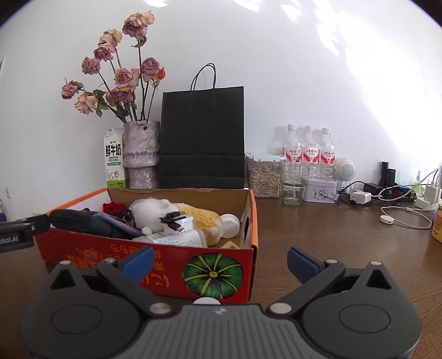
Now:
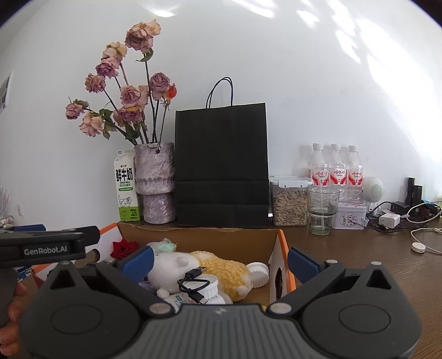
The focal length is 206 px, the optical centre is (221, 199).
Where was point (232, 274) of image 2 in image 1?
[205, 218]
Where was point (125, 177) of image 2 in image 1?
[114, 152]
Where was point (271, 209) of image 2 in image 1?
[246, 181]
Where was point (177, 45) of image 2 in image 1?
[167, 34]
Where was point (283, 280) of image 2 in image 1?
[249, 221]
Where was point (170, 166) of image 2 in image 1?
[156, 142]
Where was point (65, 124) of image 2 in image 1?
[58, 105]
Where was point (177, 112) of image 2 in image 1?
[164, 93]
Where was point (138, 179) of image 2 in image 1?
[126, 153]
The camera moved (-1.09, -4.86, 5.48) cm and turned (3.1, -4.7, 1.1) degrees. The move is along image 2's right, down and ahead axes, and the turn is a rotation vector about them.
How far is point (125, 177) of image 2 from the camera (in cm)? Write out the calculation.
Same point in image 1: (114, 152)
Lens distortion: too large to triangulate
Depth ≈ 60.2 cm
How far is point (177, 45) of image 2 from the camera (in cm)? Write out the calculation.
Same point in image 1: (167, 34)
Lens distortion: too large to triangulate
Depth ≈ 56.7 cm
